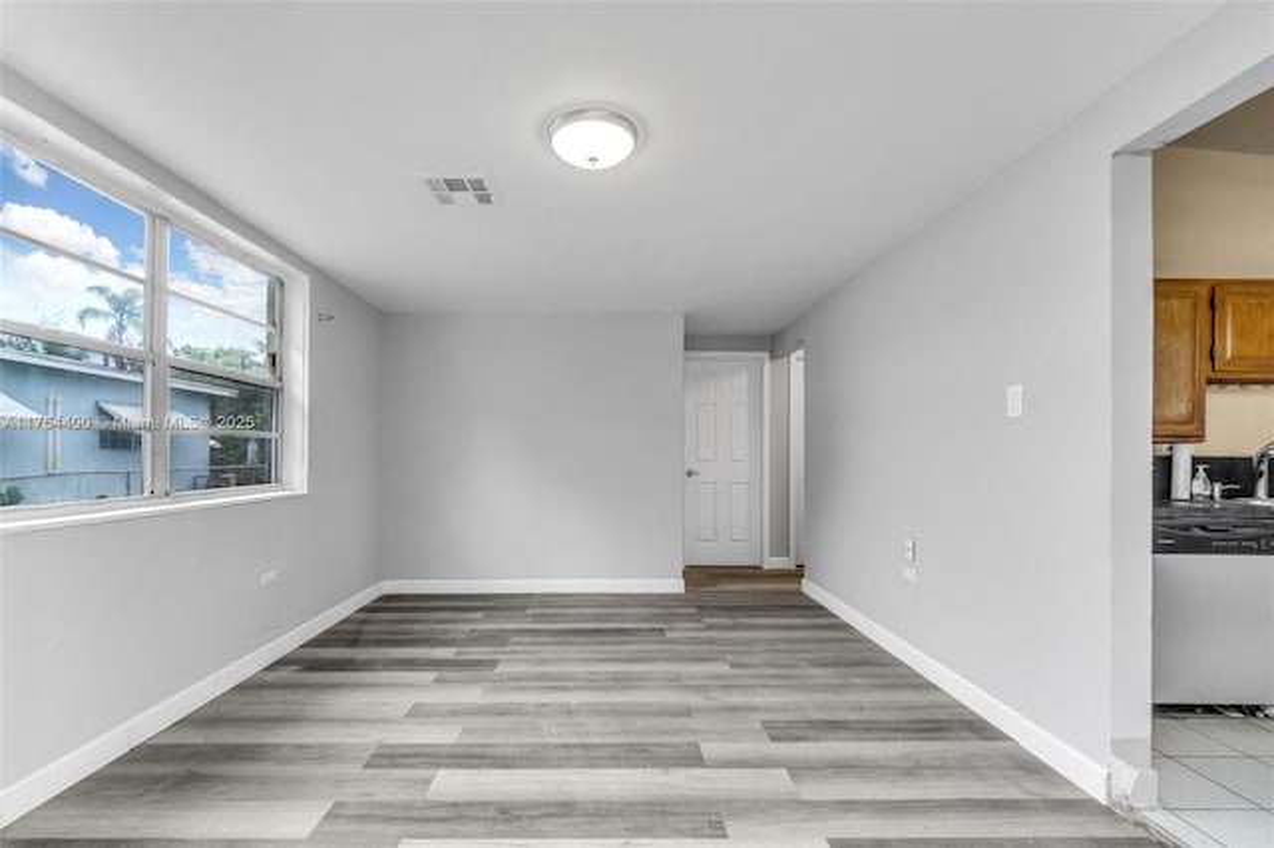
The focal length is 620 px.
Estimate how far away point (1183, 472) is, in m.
3.094
